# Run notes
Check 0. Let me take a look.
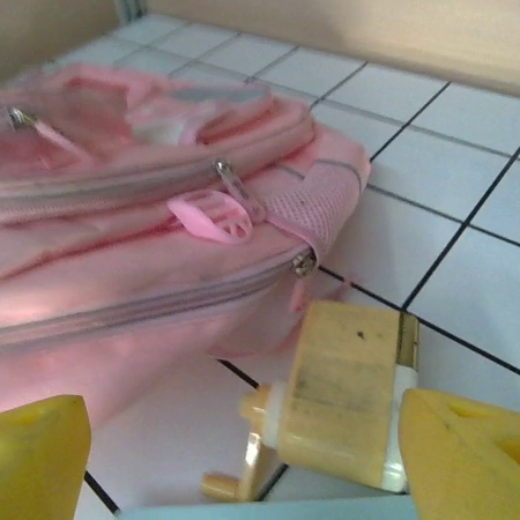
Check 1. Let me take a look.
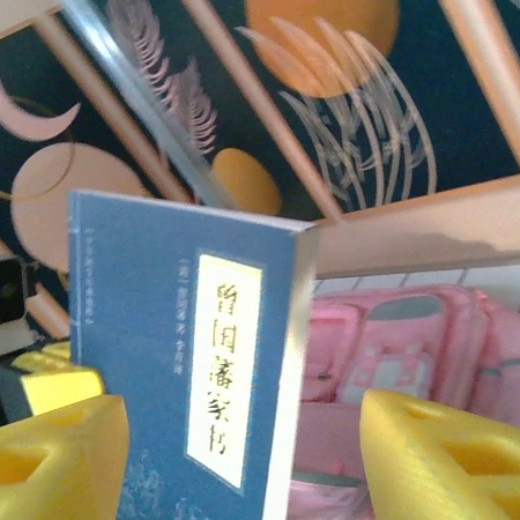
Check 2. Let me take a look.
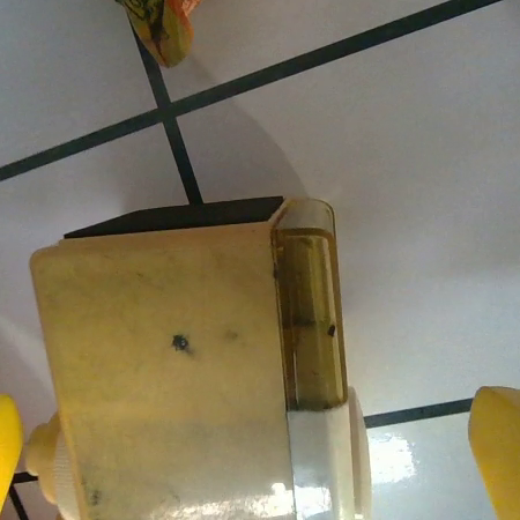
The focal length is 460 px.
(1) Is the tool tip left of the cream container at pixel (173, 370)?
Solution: nope
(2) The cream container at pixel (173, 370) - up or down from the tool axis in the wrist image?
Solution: up
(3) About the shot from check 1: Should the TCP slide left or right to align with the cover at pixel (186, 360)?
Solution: left
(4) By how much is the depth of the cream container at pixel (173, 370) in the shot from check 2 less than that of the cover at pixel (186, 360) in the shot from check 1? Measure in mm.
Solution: 108 mm
